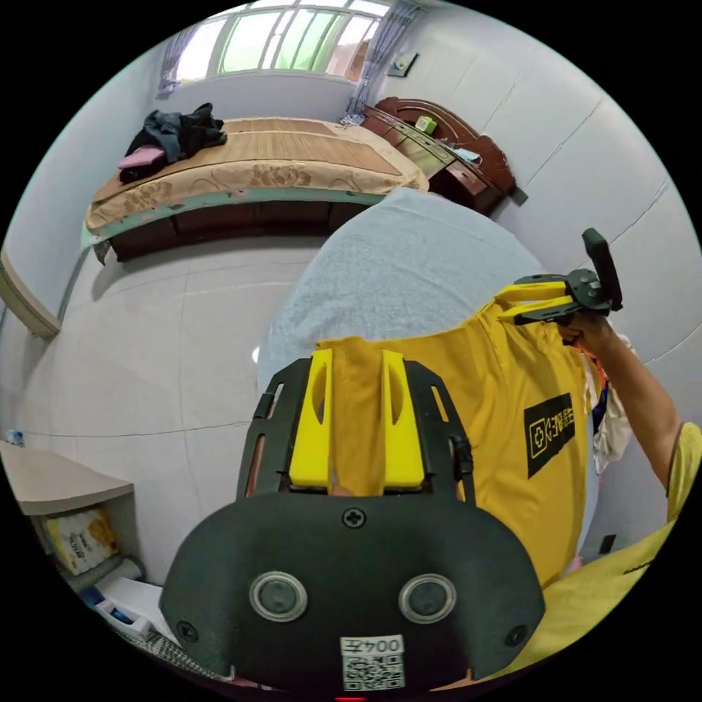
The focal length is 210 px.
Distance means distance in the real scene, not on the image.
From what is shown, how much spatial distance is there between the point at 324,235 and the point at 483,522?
61.46 inches

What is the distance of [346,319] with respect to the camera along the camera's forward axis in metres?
0.193

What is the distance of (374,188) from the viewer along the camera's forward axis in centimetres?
95.9

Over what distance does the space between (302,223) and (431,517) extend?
150.3 centimetres

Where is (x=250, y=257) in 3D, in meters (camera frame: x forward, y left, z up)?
(1.077, 0.628, 0.611)

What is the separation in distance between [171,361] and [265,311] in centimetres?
55.5

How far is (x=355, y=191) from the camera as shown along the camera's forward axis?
37.63 inches

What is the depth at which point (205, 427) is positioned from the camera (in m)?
0.749

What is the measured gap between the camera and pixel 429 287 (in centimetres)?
24.6

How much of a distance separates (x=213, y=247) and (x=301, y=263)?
61.1 cm

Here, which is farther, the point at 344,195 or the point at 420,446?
the point at 344,195

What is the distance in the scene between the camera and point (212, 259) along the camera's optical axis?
1.003 meters

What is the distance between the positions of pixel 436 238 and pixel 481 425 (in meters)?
0.301

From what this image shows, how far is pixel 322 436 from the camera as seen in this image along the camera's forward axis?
2.92 inches

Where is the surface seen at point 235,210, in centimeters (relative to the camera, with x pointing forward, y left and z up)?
(88.1, 67.8, 84.4)

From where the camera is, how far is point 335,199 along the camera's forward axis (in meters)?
0.976

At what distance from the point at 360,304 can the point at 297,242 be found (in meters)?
1.292

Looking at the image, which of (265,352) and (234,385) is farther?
(234,385)

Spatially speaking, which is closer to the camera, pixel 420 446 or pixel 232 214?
pixel 420 446

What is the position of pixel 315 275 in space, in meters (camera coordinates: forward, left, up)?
(0.201, 0.040, 0.086)

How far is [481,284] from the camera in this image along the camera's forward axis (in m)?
0.299

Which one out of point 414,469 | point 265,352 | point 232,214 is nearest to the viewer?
point 414,469

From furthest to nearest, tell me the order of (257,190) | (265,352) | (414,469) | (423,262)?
(257,190)
(423,262)
(265,352)
(414,469)
